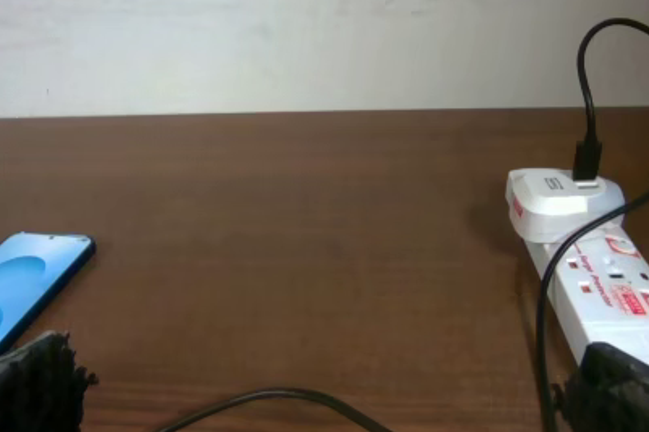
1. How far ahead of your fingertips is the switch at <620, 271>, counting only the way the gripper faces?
The switch at <620, 271> is 19.9 centimeters ahead.
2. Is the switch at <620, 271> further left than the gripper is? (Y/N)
N.
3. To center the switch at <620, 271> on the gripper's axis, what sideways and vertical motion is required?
It's 18.0 centimeters to the right and 12.0 centimeters down in the gripper's frame.
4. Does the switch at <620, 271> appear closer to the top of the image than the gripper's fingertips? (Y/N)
Y.
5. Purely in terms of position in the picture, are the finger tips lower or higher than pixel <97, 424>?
In the picture, the finger tips appear higher than pixel <97, 424>.
